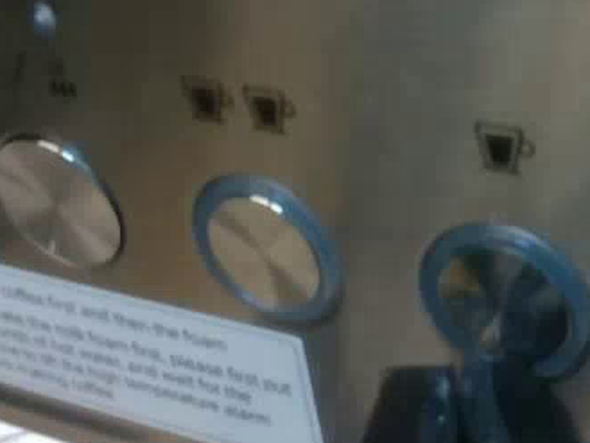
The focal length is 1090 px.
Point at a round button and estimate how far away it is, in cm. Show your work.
Pixel: (51, 194)
Endpoints: (9, 139), (102, 262)
Size in pixels = sqrt((102 - 9)^2 + (262 - 139)^2) = 154 px
Real size: about 1.9 cm
Depth = focal length * real size / size in pixels = 1090 * 1.9 / 154 = 13.4 cm
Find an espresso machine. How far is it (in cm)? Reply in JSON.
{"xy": [533, 97], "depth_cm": 10.4}
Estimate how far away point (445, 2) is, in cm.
10.2
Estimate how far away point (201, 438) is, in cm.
15.4
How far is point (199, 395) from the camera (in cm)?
14.9
